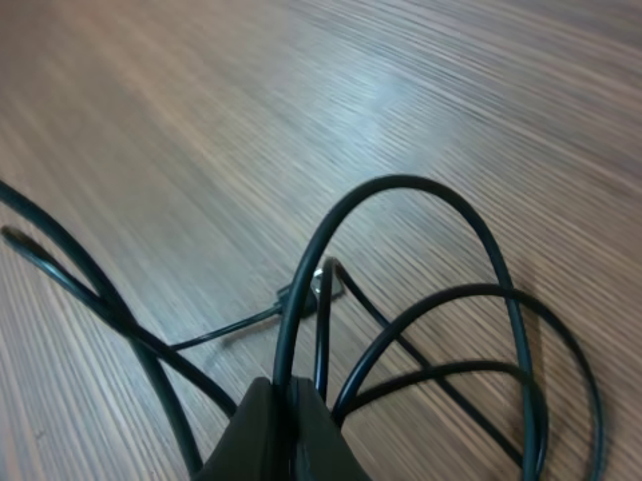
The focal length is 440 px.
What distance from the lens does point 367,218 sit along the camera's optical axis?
201mm

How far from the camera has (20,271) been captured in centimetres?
31.0

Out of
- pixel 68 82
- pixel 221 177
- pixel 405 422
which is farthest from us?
pixel 68 82

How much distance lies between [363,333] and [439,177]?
75mm

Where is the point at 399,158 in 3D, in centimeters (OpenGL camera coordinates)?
(3.5, 3.7, -20.1)

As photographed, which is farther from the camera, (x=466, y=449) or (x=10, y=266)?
(x=10, y=266)

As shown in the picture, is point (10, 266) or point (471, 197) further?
point (10, 266)

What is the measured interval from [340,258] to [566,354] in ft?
0.308

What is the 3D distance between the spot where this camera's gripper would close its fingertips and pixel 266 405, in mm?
19

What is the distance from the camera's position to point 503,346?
16.7 centimetres

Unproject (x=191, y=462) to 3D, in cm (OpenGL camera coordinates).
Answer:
(-6.3, -10.8, -20.5)

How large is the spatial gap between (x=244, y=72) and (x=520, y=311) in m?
0.193

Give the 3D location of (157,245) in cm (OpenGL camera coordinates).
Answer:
(-9.9, -0.3, -25.4)

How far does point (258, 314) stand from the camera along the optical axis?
0.212 m

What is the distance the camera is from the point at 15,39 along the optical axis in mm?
394

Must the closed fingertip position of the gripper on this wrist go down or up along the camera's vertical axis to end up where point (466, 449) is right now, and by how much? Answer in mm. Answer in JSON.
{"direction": "down", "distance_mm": 43}

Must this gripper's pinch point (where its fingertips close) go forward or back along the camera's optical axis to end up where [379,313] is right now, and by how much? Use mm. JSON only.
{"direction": "forward", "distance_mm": 94}

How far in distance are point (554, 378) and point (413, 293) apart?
57 mm

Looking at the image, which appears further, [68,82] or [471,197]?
[68,82]

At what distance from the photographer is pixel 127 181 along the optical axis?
0.278 metres

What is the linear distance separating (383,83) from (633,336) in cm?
14.3

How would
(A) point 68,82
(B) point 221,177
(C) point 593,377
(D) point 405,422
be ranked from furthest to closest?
(A) point 68,82 → (B) point 221,177 → (D) point 405,422 → (C) point 593,377

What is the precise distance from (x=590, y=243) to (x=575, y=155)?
0.034 meters

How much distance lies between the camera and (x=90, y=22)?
1.114 feet

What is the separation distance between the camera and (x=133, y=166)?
278mm

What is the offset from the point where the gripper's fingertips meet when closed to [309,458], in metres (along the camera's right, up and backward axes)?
(0.007, 0.004, 0.034)

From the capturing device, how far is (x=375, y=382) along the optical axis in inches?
7.22
